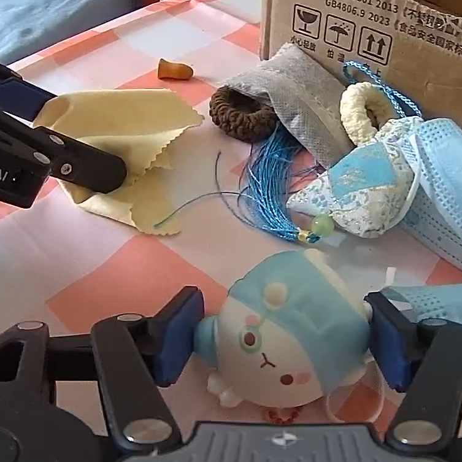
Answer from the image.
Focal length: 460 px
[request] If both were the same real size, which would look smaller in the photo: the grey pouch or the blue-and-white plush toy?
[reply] The grey pouch.
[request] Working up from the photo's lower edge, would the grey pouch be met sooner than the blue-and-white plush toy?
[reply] No.
